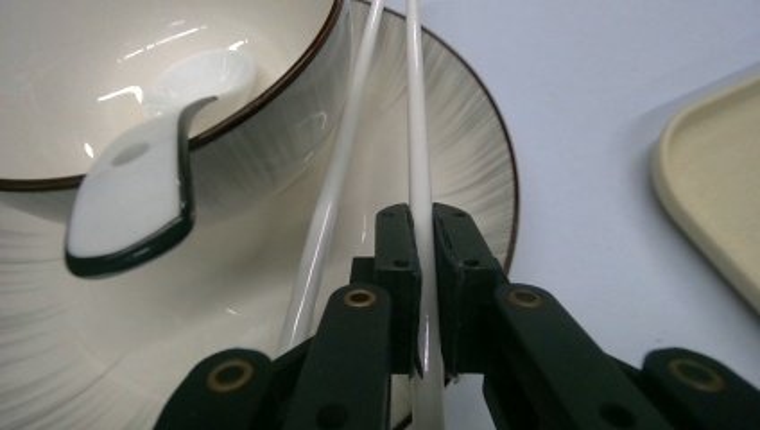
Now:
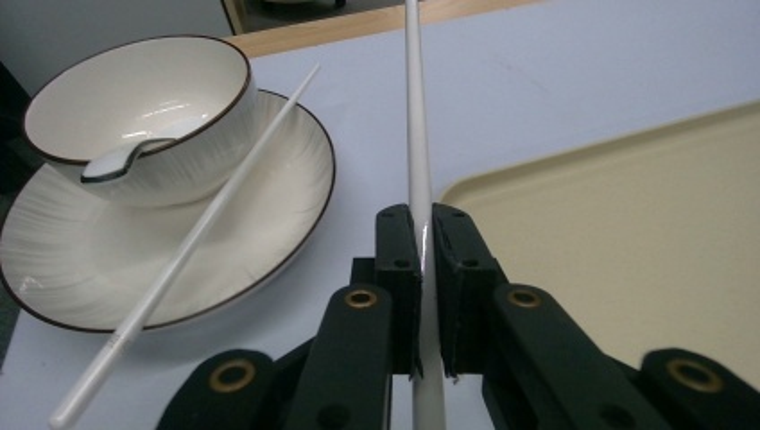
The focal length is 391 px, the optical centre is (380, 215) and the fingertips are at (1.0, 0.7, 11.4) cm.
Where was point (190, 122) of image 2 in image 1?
[210, 60]
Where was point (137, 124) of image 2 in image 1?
[118, 74]
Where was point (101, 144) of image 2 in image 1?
[68, 122]
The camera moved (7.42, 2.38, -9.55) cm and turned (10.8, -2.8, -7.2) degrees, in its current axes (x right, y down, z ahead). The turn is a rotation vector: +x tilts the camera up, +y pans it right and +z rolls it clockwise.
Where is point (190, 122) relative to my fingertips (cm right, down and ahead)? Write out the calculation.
In image 1: (210, 60)
Lens distortion: small
Without the rotation = (210, 60) rotated by (-10.8, 2.8, 7.2) degrees = (256, 125)
Disparity in x = 256 - 190 = 66 px
Pixels from centre = 256 - 380 = -124 px
Depth = (focal length × move right - pixels from centre × move ahead) / disparity = (391 × 7.42 - (-124) × (-9.55)) / 66 = (2901.22 - 1184.2) / 66 = 1717.02 / 66 = 26.0 cm
Right of the camera = (x - centre x) × depth / focal length = (190 - 380) × 26.0 / 391 = -12.6 cm
Down from the camera = (y - centre y) × depth / focal length = (122 - 215) × 26.0 / 391 = -6.2 cm
Offset = (right, down, depth) - fingertips = (-12.6, -6.2, 26.0) - (1.0, 0.7, 11.4) = (-13.6, -6.9, 14.6) cm
Between the fingers? no
